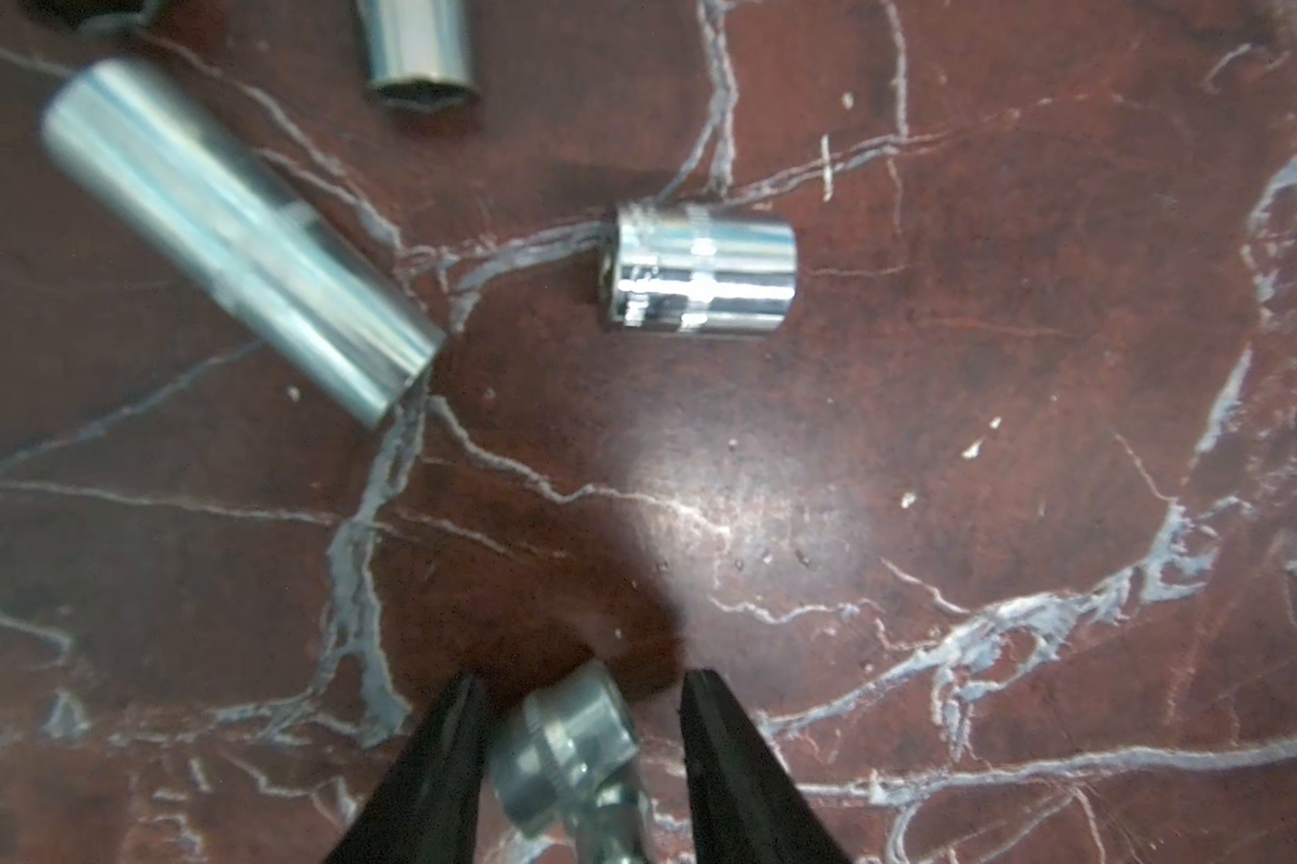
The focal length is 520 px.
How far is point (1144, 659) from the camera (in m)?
0.120
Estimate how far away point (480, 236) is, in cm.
8.1
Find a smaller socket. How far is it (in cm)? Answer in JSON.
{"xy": [565, 742], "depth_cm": 8.6}
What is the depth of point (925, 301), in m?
0.094
